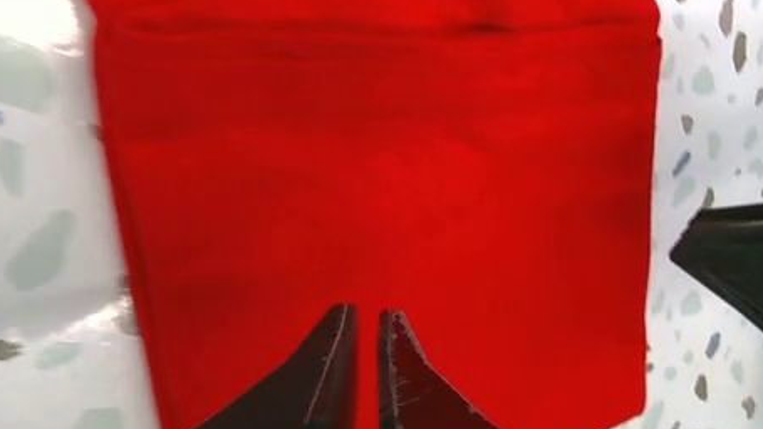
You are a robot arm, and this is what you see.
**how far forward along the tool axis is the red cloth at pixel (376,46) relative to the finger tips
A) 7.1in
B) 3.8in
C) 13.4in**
B

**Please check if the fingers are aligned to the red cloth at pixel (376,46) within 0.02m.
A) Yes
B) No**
A

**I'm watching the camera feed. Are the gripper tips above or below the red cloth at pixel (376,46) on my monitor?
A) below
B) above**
A

